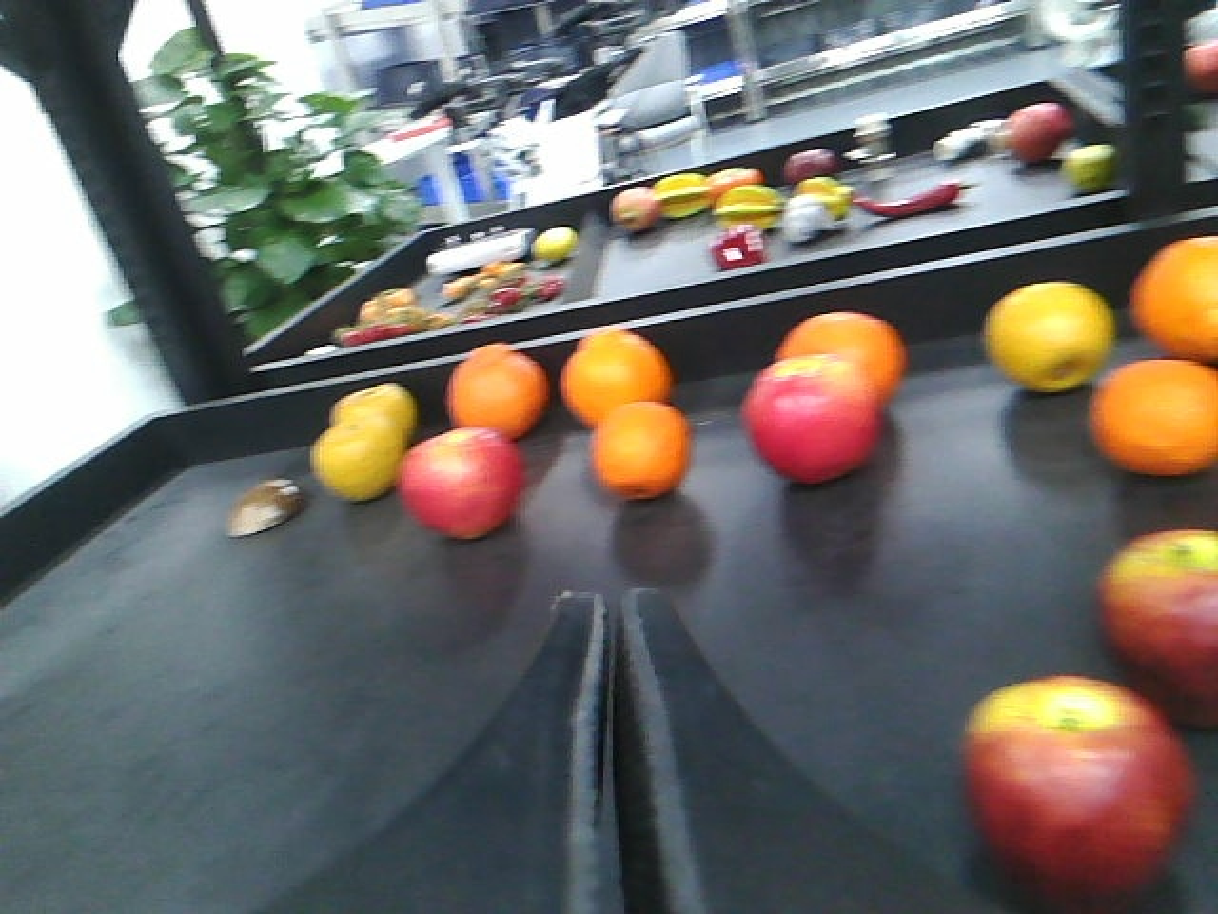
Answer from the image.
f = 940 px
- How wide does the dark red apple located at 459,476 measure? Tell me briefly.
- Around 10.1 cm across.
- Depth check: which is nearer the camera, the pinkish-red apple located at 1080,781 or the dark red apple located at 459,476? Tell me briefly.
- Looks like the pinkish-red apple.
